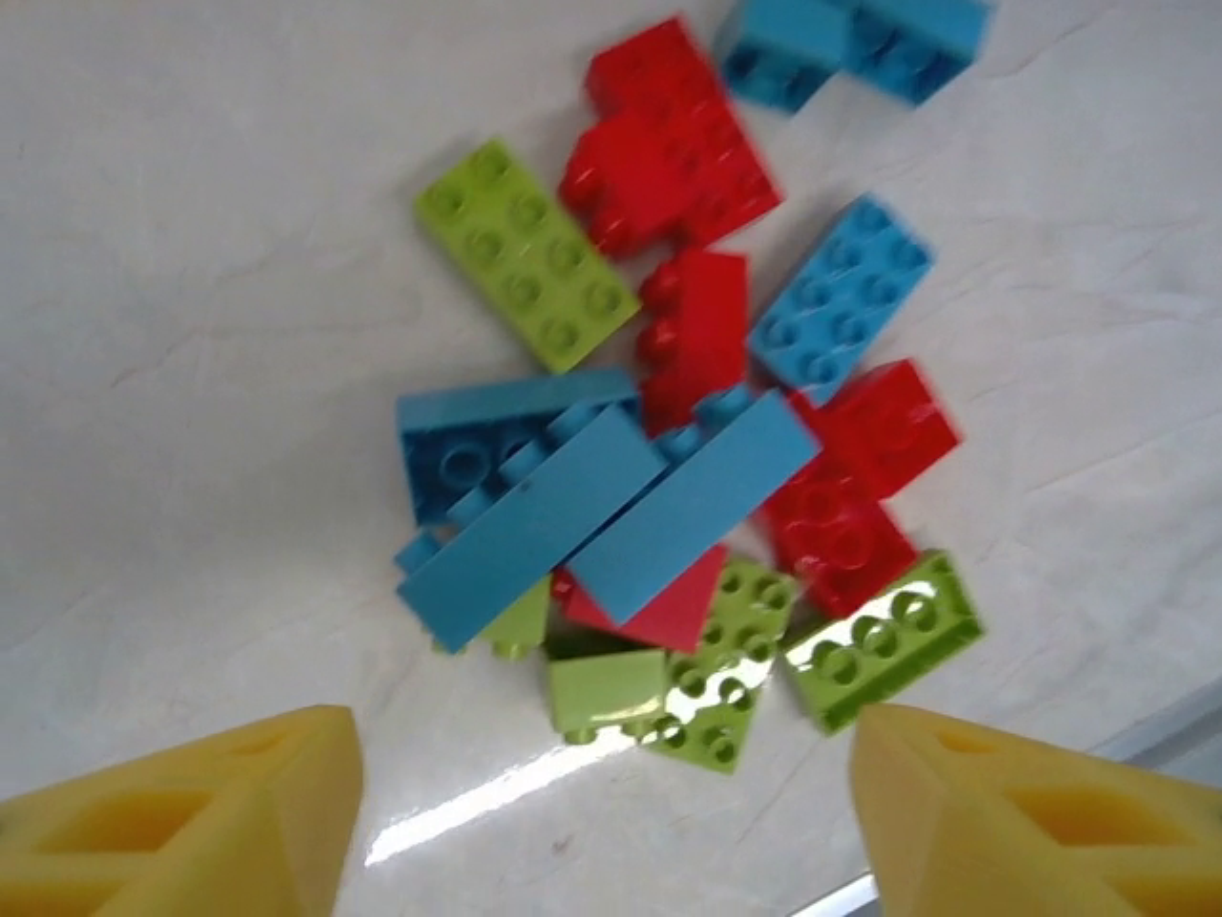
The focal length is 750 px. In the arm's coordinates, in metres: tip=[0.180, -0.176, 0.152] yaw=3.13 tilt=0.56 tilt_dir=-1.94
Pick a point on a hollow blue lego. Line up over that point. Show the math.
Hollow blue lego: pixel (778, 48)
Where the gripper would land: (518, 623)
Error right in the image ≈ 0.073 m
Error up in the image ≈ 0.160 m
Image right, in the arm's axes = (cos(yaw), sin(yaw)) = (cos(3.13), sin(3.13)) = (-1.000, 0.012)
Image up, in the arm's axes = (-sin(yaw), cos(yaw)) = (-0.012, -1.000)
Move = error right * image right + error up * image up = 0.073 * (-1.000, 0.012) + 0.160 * (-0.012, -1.000) = (-0.075, -0.159) m
New position = tip + move = (0.180, -0.176) + (-0.075, -0.159) = (0.105, -0.335) m
Distance to move = sqrt((-0.075)^2 + (-0.159)^2) = 0.176 m
Lined up before the move (within 0.02 m)? 0.176 >= 0.02, so no
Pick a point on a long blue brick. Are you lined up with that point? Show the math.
Long blue brick: pixel (575, 476)
Where the gripper would land: (518, 623)
Error right in the image ≈ 0.010 m
Error up in the image ≈ 0.036 m
Image right, in the arm's axes = (cos(yaw), sin(yaw)) = (cos(3.13), sin(3.13)) = (-1.000, 0.012)
Image up, in the arm's axes = (-sin(yaw), cos(yaw)) = (-0.012, -1.000)
Move = error right * image right + error up * image up = 0.010 * (-1.000, 0.012) + 0.036 * (-0.012, -1.000) = (-0.010, -0.036) m
New position = tip + move = (0.180, -0.176) + (-0.010, -0.036) = (0.170, -0.212) m
Distance to move = sqrt((-0.010)^2 + (-0.036)^2) = 0.037 m
Lined up (within 0.02 m)? 0.037 >= 0.02, so no
